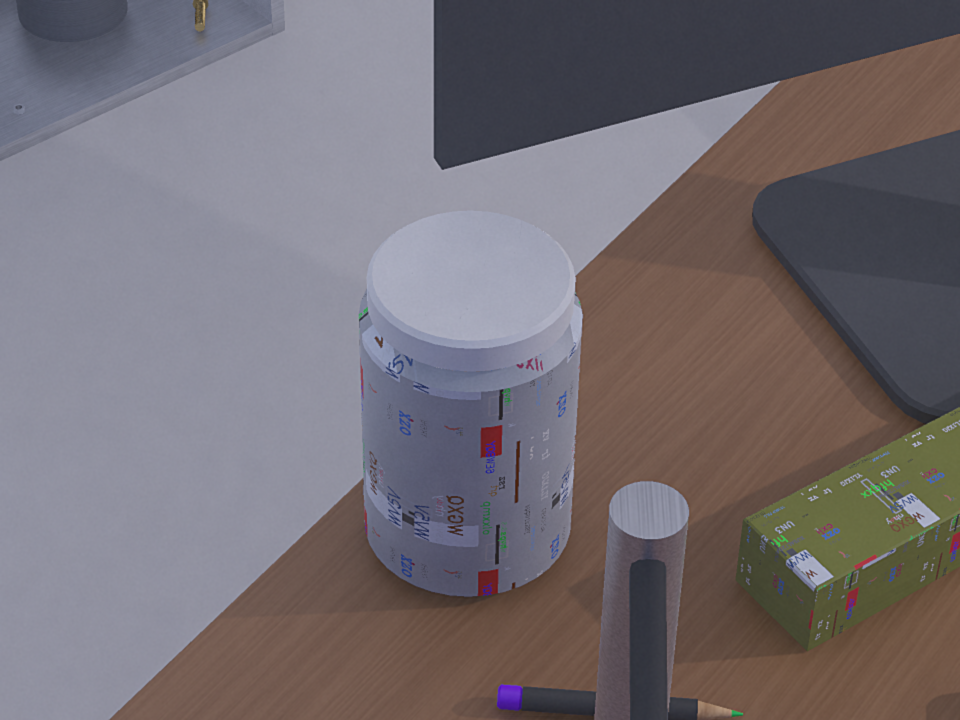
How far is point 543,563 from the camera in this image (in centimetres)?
94.0

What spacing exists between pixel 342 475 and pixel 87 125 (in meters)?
0.523

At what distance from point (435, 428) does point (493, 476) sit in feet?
0.105

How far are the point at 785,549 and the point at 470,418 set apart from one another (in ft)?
0.448

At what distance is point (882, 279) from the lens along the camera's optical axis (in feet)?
3.503

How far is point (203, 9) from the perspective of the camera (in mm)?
2366

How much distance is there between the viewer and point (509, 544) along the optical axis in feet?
3.014

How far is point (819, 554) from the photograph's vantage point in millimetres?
911

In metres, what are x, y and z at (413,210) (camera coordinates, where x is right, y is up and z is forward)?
(-0.060, 0.135, 2.185)

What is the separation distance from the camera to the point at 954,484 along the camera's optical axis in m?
0.939

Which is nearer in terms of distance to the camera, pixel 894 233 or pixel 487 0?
pixel 487 0

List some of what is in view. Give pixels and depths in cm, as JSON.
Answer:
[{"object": "jar", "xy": [469, 401], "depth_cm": 86.3}]

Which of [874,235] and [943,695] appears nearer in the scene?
[943,695]

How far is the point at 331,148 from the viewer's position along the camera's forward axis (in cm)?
224.9

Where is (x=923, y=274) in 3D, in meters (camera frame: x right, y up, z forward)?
(0.196, 0.038, 1.071)

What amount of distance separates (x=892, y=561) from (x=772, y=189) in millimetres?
248

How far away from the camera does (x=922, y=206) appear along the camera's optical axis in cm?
110.5

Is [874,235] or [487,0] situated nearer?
[487,0]
